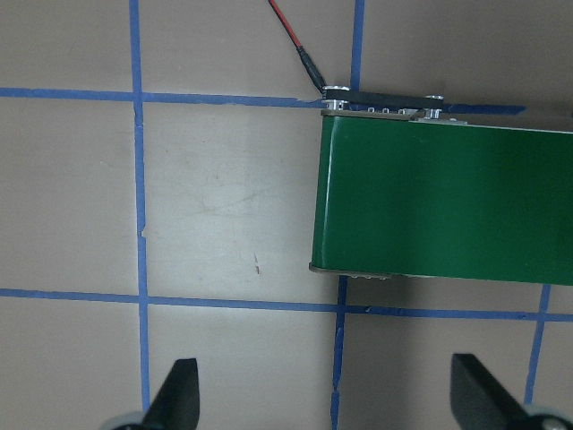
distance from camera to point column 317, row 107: 455 mm
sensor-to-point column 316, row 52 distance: 445 mm
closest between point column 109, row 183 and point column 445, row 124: Point column 445, row 124
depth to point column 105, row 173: 476 mm
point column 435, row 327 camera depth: 502 mm
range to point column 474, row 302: 495 mm
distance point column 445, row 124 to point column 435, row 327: 251 mm
